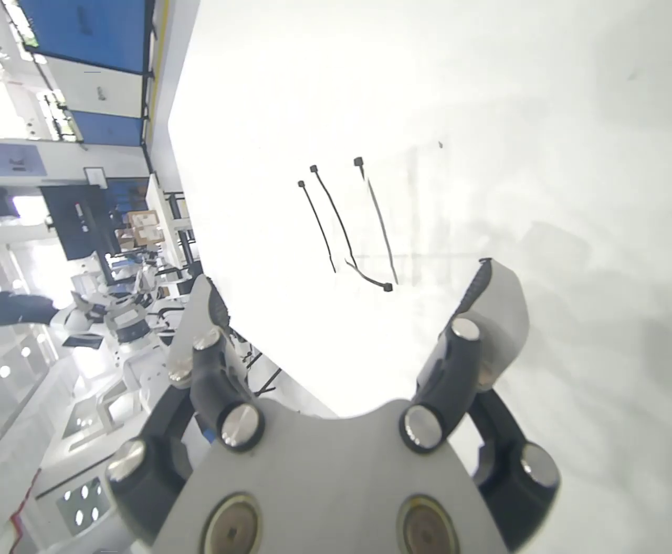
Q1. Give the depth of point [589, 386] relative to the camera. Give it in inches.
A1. ~4.7 inches

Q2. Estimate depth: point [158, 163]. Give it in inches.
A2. ~151.4 inches

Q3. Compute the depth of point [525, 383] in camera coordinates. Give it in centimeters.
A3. ~14.2 centimeters

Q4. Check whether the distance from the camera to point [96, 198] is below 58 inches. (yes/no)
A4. No

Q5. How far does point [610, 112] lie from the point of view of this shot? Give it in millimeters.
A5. ~93 millimeters

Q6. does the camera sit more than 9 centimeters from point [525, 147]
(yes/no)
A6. Yes

